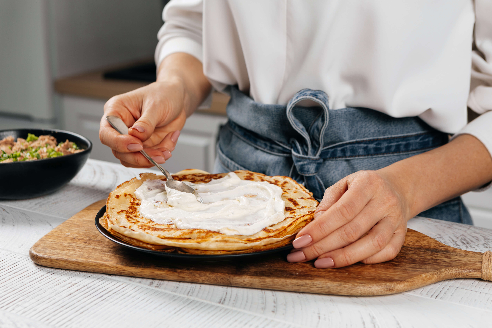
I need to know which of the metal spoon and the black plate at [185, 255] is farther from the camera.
metal spoon
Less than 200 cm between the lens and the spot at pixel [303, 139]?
yes
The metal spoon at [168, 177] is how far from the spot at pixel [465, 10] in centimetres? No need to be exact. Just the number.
39
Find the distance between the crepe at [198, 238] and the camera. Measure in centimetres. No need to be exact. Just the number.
60
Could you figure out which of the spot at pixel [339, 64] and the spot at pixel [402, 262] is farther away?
spot at pixel [339, 64]
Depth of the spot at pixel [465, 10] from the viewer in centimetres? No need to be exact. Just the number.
73
